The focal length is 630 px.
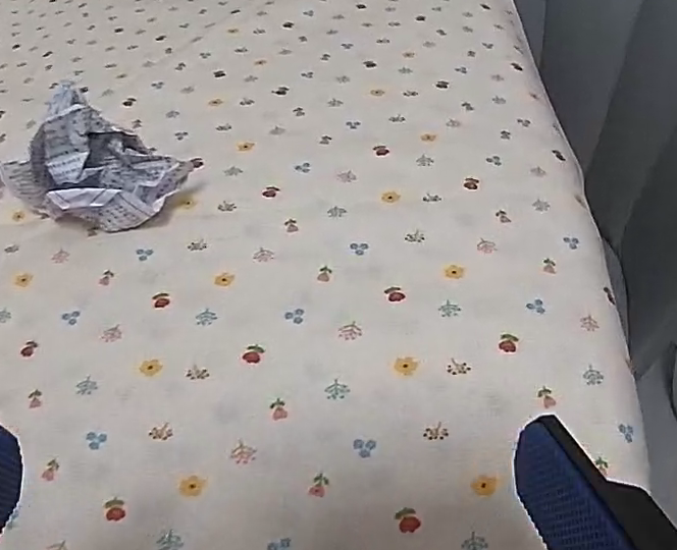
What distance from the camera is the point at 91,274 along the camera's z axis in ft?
0.807

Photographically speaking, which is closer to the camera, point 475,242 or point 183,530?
point 183,530

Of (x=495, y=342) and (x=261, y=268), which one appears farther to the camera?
(x=261, y=268)

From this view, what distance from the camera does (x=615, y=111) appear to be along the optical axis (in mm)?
609

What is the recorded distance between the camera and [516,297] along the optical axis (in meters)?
0.228

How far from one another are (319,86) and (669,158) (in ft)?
1.274

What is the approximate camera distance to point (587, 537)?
3.40 inches

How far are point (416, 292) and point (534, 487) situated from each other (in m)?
0.129

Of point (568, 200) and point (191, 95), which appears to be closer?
point (568, 200)

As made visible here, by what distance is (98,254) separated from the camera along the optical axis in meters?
0.254

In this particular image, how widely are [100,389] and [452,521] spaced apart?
0.127m

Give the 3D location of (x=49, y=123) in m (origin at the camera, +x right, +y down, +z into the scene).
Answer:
(-0.112, -0.059, 0.220)

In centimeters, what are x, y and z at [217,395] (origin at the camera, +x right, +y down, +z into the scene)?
(-4.0, 4.1, 20.6)

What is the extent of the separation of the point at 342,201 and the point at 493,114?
0.338 ft

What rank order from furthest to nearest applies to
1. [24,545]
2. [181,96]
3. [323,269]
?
[181,96], [323,269], [24,545]

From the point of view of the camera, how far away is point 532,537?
0.167 meters

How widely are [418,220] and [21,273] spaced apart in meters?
0.172

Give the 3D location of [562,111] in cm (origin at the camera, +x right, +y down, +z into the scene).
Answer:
(25.9, -18.2, 66.7)

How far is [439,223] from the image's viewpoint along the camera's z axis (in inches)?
10.15

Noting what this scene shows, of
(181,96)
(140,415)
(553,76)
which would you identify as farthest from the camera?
(553,76)

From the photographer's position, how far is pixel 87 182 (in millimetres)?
240

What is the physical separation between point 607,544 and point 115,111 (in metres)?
0.329

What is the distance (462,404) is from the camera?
20.0cm
